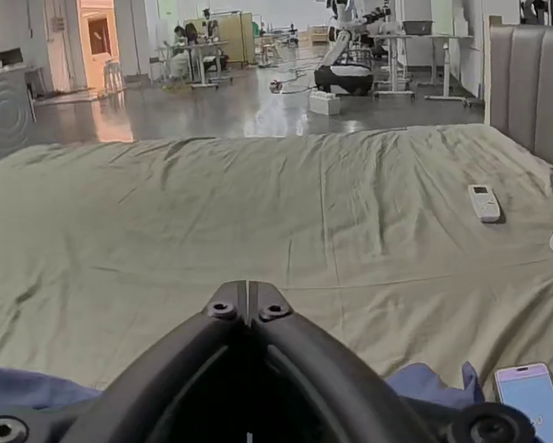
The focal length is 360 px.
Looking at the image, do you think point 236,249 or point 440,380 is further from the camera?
point 236,249

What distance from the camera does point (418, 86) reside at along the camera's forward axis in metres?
4.354

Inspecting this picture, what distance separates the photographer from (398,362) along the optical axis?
39.3 cm

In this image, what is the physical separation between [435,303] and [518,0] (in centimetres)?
265.1

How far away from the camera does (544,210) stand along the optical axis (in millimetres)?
599

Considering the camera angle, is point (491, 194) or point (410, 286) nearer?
point (410, 286)

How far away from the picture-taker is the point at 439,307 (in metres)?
0.457

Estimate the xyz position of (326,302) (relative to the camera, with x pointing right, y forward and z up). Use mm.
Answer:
(70, 497, -116)

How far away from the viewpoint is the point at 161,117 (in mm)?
3916

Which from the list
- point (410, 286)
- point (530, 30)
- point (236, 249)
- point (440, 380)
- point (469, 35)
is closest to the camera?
point (440, 380)

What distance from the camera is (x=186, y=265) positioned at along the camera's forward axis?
591 mm

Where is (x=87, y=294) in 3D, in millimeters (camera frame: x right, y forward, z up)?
(-295, 515, -130)

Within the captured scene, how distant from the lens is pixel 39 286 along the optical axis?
0.523 m

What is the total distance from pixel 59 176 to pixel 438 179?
1083mm

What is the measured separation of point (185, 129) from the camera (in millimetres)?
3340

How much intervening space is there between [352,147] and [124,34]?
7.347m

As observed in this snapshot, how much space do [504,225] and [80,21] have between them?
337.91 inches

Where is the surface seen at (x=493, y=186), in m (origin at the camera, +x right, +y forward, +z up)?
(0.491, 0.712, 0.053)

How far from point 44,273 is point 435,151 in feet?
3.259

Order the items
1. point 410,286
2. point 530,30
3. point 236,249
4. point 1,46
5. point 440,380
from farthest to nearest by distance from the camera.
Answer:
1. point 1,46
2. point 530,30
3. point 236,249
4. point 410,286
5. point 440,380

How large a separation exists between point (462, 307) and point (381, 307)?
4.46 inches

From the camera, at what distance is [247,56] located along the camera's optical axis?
702.6cm

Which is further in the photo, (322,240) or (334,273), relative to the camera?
(322,240)
